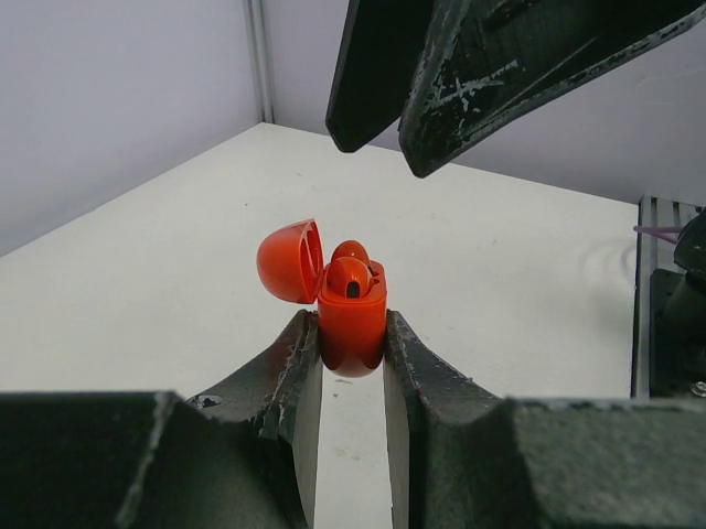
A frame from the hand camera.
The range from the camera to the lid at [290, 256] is 5 inches.
